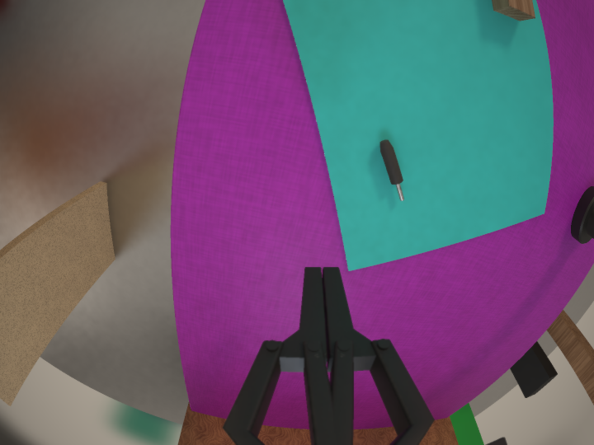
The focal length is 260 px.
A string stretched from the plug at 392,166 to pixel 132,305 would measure 1.879 m.
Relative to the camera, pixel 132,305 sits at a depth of 1.465 m.
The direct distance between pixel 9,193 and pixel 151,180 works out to 1.545 m.
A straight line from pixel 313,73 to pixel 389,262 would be 0.186 m long.
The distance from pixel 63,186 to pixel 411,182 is 1.729 m.
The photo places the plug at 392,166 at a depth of 0.185 m.
